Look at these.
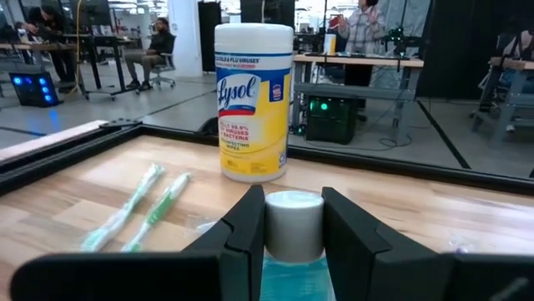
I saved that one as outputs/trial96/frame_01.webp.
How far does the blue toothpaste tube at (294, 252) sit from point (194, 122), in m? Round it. Approx. 3.5 metres.
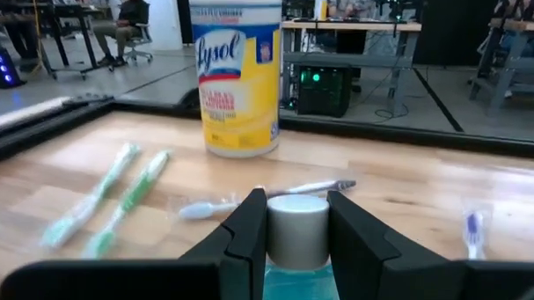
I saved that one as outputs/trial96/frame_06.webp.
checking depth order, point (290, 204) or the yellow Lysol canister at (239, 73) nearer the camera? Point (290, 204).
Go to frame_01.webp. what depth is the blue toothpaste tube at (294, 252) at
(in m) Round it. Approx. 0.1 metres.
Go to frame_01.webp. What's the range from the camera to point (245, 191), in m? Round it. Approx. 0.4 metres.
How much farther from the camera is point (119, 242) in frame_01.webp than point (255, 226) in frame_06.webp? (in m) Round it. 0.2 metres.
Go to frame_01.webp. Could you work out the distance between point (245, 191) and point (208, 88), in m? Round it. Approx. 5.2 metres.
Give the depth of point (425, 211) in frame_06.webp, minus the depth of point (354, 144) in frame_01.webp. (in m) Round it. -2.6 metres.
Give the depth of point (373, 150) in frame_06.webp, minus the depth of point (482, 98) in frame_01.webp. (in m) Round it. -2.8 metres.
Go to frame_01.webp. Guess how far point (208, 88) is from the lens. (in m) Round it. Approx. 5.3 metres.
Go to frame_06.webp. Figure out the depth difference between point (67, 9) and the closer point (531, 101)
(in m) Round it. Approx. 0.9 metres.
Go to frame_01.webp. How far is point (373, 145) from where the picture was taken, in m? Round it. Approx. 2.9 metres.
